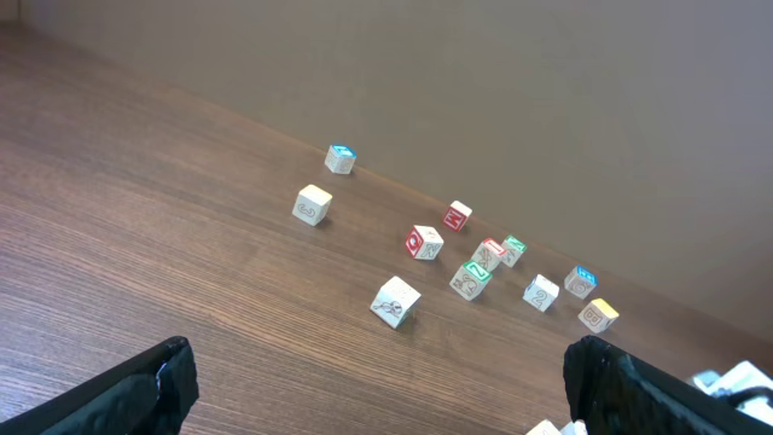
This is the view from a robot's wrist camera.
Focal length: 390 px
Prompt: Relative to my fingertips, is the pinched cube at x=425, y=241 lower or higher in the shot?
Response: In the shot, the pinched cube at x=425, y=241 appears higher than the fingertips.

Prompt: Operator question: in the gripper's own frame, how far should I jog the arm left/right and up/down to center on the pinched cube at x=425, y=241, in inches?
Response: The sideways and vertical offset from the gripper's axis to the pinched cube at x=425, y=241 is 1.7in to the right and 5.9in down.

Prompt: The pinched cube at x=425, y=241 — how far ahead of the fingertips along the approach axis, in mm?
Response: Approximately 323mm.

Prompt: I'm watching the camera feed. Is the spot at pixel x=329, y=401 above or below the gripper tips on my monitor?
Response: In the image, the spot at pixel x=329, y=401 is below the gripper tips.

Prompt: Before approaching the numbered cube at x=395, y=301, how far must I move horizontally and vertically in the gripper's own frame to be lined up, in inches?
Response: Move the gripper 0.3in to the right and 5.7in down.

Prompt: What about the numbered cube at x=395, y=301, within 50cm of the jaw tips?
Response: Yes

